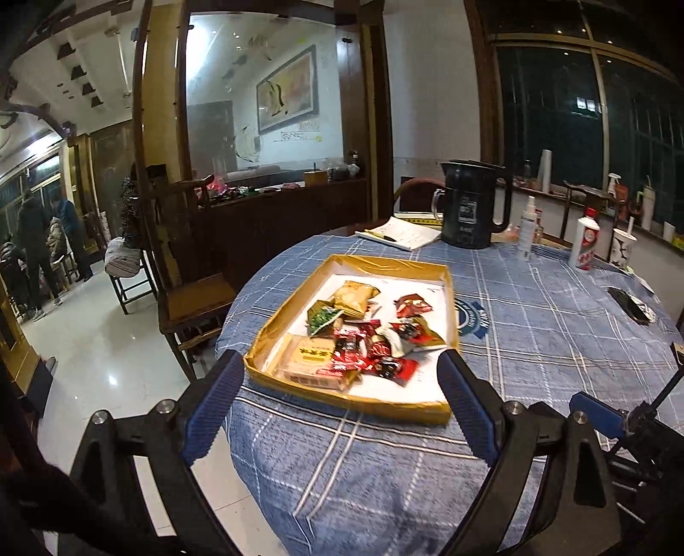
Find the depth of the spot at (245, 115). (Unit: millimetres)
1260 millimetres
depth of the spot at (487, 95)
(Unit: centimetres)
124.2 centimetres
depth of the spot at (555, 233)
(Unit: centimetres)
122.9 centimetres
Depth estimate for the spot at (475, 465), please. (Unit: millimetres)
172 millimetres
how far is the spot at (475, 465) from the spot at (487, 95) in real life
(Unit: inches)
78.9 inches
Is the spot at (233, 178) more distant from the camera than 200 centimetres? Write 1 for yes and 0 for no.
0
